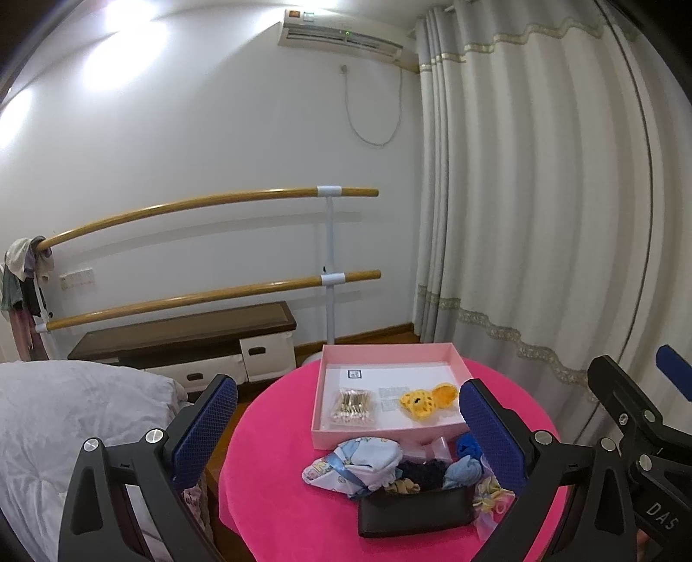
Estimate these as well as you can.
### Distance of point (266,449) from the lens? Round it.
1 ft

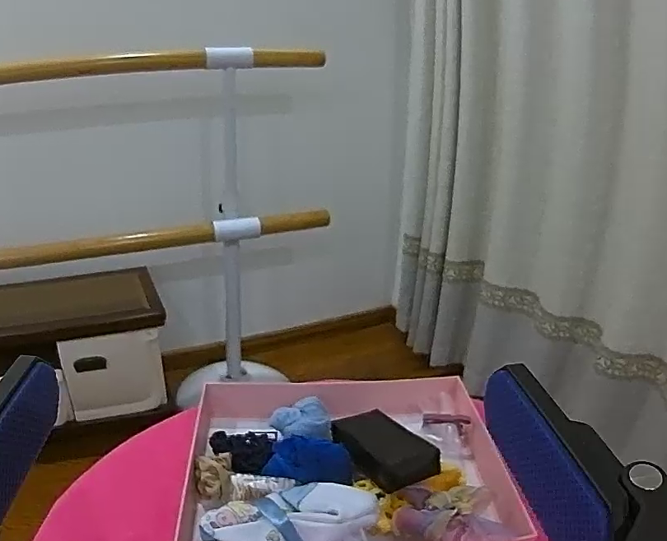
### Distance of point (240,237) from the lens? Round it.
5 ft

